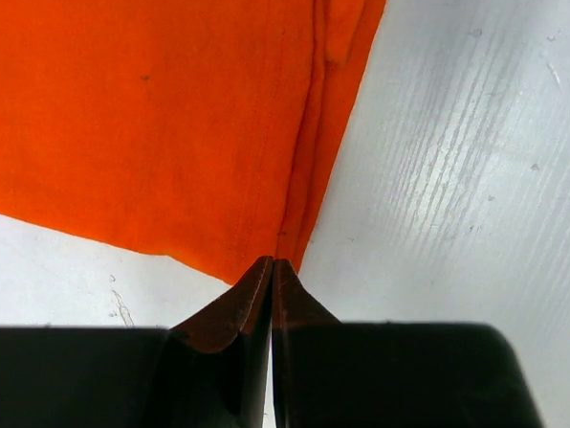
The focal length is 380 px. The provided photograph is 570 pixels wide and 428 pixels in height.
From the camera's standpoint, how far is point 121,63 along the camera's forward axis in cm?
15.9

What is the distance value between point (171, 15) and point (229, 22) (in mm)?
24

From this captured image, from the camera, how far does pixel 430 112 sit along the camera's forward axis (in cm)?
15.4

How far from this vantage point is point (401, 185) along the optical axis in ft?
0.547

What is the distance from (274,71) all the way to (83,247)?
0.141 metres

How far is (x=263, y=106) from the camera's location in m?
0.156

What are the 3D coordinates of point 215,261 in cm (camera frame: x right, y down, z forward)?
(-3.5, 2.4, 18.7)

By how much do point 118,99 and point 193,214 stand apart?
6.1 centimetres

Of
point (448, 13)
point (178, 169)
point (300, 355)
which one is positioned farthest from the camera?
point (178, 169)

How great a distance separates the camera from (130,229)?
188 mm

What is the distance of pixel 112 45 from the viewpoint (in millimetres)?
157

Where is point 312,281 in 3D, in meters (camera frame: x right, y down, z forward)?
(0.014, 0.034, 0.191)

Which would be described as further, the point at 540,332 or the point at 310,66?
the point at 540,332

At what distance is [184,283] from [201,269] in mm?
19

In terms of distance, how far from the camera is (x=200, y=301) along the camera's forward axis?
0.675ft

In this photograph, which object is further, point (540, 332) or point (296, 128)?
point (540, 332)

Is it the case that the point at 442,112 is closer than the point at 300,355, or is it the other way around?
the point at 300,355

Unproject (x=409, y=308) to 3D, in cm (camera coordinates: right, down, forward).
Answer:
(6.3, 4.8, 18.8)

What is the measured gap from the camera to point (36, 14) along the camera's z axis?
0.515 feet

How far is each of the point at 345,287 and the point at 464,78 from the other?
108 mm

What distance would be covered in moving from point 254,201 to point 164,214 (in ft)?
0.151

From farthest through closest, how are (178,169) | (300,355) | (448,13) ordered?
1. (178,169)
2. (448,13)
3. (300,355)

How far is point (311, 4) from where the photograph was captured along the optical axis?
0.139 m
